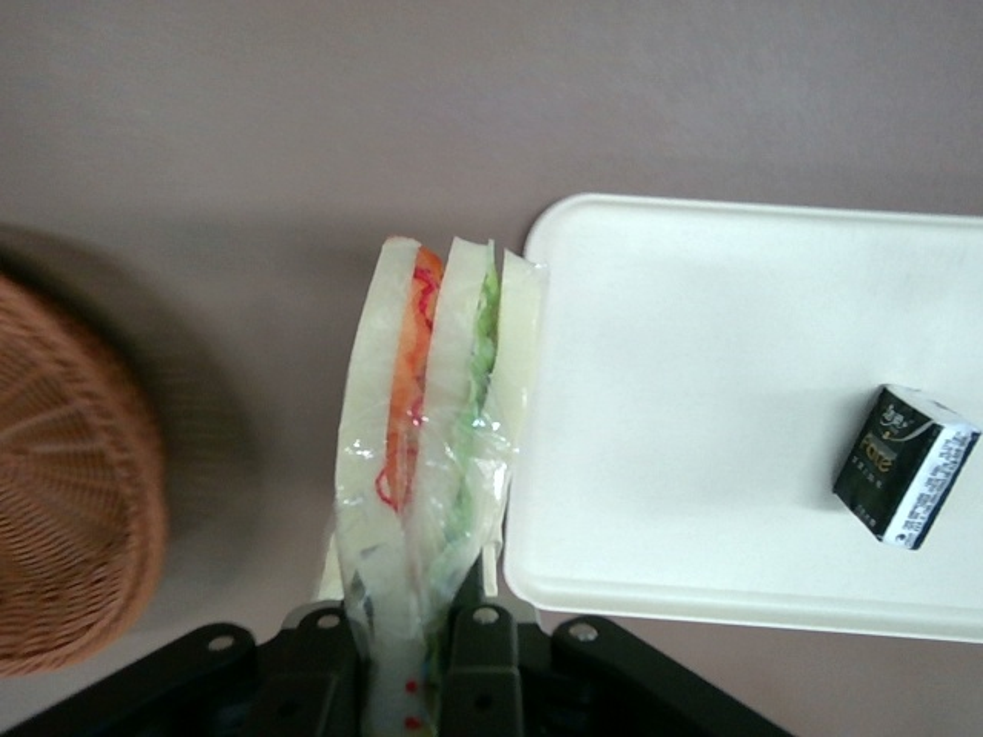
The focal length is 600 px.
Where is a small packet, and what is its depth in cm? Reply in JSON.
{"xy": [908, 462], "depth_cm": 30.4}
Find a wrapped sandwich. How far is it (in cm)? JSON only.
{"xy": [436, 416], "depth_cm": 14.5}
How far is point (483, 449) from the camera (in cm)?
14.5
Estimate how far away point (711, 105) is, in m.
0.301
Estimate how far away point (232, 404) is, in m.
0.372
